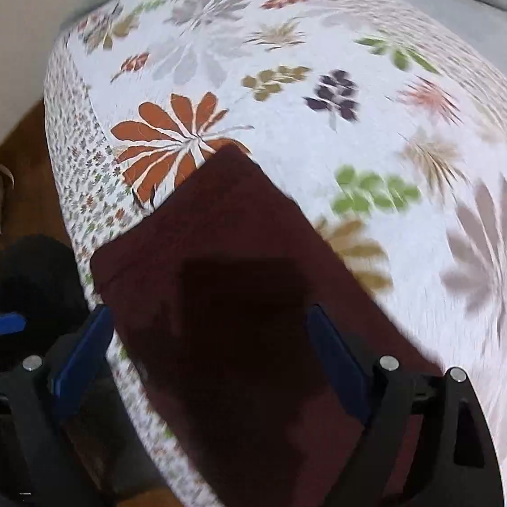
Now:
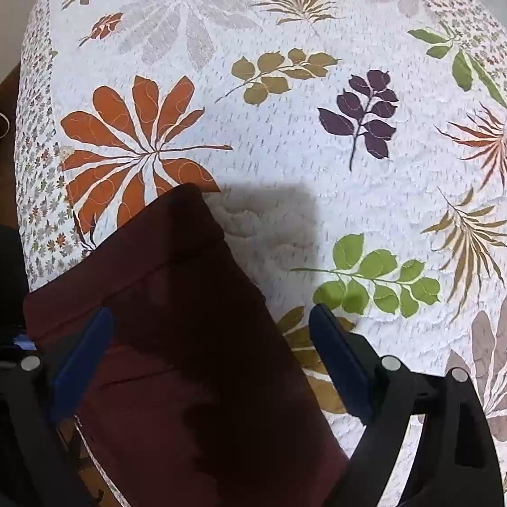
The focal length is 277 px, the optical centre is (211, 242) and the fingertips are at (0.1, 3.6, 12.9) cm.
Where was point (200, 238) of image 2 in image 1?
[245, 177]
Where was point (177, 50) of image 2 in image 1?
[199, 75]
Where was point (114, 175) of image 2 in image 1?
[167, 157]
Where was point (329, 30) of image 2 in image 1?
[301, 51]
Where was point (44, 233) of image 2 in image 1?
[102, 213]
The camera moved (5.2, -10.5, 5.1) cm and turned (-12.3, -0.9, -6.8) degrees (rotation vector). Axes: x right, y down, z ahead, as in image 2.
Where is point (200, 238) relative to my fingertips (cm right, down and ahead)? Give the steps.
In image 1: (245, 177)
Lens distortion: small
With the camera's turn undone = (245, 177) rotated by (12.3, 0.9, 6.8) degrees = (264, 115)
Disparity in y = 115 - 238 = -123 px
Pixels from centre = 115 - 242 = -127 px
Depth = (focal length * move down - pixels from centre * move ahead) / disparity = (277 * (-10.5) - (-127) * 5.1) / (-123) = (-2908.5 - (-647.7)) / (-123) = -2260.8 / (-123) = 18.4 cm
Right of the camera = (x - centre x) * depth / focal length = (200 - 211) * 18.4 / 277 = -0.7 cm
Down from the camera = (y - centre y) * depth / focal length = (238 - 242) * 18.4 / 277 = -0.3 cm
Offset = (right, down, depth) - fingertips = (-0.7, -0.3, 18.4) - (0.1, 3.6, 12.9) = (-0.8, -3.9, 5.5) cm
Between the fingers? no
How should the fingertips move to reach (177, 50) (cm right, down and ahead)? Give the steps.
In image 1: (199, 75)
Lens distortion: large, but it mostly cancels out here
With the camera's turn undone = (199, 75) rotated by (12.3, 0.9, 6.8) degrees = (229, -20)
Disparity in y = -20 - 50 = -70 px
Pixels from centre = -20 - 242 = -262 px
Depth = (focal length * move down - pixels from centre * move ahead) / disparity = (277 * (-10.5) - (-262) * 5.1) / (-70) = (-2908.5 - (-1336.2)) / (-70) = -1572.3 / (-70) = 22.5 cm
Right of the camera ~ -3.3 cm
Down from the camera ~ -19.0 cm
Offset = (right, down, depth) - fingertips = (-3.3, -19.0, 22.5) - (0.1, 3.6, 12.9) = (-3.4, -22.6, 9.6) cm
Between the fingers? no
